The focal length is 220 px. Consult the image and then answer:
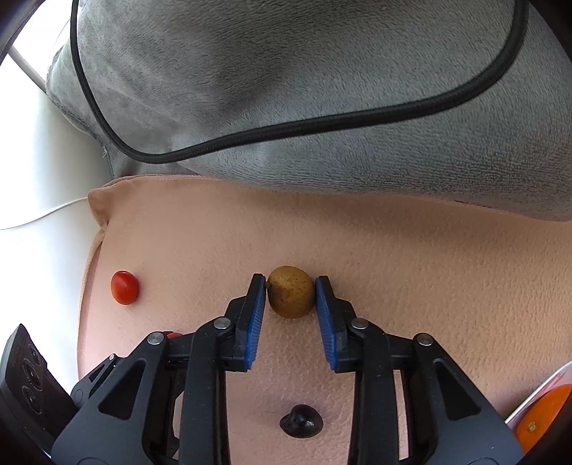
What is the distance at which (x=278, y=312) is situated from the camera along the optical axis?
0.112 meters

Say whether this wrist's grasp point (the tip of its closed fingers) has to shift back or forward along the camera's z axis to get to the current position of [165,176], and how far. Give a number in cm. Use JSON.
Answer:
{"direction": "forward", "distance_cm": 4.3}

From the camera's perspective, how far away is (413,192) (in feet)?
0.277

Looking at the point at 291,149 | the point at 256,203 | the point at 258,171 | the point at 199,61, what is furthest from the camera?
the point at 256,203

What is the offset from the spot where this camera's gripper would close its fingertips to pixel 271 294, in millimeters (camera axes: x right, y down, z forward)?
(-10, 0, -16)

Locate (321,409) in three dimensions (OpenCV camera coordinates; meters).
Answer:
(0.020, 0.104, 0.092)

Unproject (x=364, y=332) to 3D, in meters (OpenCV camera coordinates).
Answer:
(0.029, 0.040, 0.073)

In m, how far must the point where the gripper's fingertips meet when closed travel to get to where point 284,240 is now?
0.028

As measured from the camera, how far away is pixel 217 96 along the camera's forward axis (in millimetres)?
79

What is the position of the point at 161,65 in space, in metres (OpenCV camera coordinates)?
(-0.052, -0.067, 0.062)

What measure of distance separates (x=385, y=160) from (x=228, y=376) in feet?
0.488

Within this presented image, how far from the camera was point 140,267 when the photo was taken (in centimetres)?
17.2

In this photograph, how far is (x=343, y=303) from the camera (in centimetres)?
9.4

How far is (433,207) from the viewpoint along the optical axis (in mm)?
104

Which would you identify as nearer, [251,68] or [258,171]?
[251,68]

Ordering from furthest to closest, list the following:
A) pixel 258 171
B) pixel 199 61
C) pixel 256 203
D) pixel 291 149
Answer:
pixel 256 203 > pixel 258 171 > pixel 291 149 > pixel 199 61

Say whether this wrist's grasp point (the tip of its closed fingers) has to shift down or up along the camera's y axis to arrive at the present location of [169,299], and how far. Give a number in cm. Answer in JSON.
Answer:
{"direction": "down", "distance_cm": 2.1}

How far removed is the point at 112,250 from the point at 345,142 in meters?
0.263

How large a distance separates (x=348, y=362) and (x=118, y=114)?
0.222 m

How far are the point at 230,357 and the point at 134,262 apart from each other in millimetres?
173

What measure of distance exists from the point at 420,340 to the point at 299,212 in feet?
0.318

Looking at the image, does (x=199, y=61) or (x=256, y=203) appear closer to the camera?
(x=199, y=61)

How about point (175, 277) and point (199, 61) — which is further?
point (175, 277)

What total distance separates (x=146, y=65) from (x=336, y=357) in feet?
0.465

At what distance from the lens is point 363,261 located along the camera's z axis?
0.114m

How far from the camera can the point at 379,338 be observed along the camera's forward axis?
6.8cm

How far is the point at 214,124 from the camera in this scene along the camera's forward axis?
102mm
